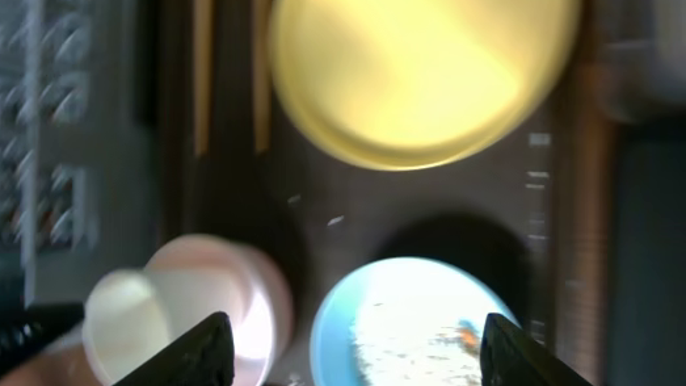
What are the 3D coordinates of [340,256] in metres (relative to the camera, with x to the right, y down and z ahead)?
(-0.002, 0.045, 0.299)

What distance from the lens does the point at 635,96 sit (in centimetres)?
22.8

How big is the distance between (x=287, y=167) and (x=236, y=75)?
0.281 ft

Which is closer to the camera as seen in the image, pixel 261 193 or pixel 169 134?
pixel 261 193

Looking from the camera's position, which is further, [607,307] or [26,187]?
[26,187]

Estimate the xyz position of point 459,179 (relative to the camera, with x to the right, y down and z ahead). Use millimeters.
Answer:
(74, -9, 267)

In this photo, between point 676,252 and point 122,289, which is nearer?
point 676,252

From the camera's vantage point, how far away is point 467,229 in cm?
26.4

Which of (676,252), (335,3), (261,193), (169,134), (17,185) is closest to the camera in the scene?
(676,252)

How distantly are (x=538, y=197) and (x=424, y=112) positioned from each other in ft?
0.286

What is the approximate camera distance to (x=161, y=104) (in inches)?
14.14

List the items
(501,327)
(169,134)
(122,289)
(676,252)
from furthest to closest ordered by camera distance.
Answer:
(169,134) → (122,289) → (676,252) → (501,327)

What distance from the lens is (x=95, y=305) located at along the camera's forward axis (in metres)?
0.273

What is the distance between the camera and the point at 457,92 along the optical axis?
0.867 feet

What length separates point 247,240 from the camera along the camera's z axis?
0.330 meters

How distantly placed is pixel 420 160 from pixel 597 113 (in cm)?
10.3

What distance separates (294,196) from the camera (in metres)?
0.313

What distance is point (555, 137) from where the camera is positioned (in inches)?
9.63

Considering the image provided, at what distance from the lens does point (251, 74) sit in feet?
1.074

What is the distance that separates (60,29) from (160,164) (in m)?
0.118

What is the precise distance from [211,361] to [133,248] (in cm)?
30.4

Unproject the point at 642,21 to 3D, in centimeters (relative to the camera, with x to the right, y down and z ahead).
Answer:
(16.3, -9.3, 22.6)

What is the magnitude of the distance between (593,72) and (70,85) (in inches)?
13.44
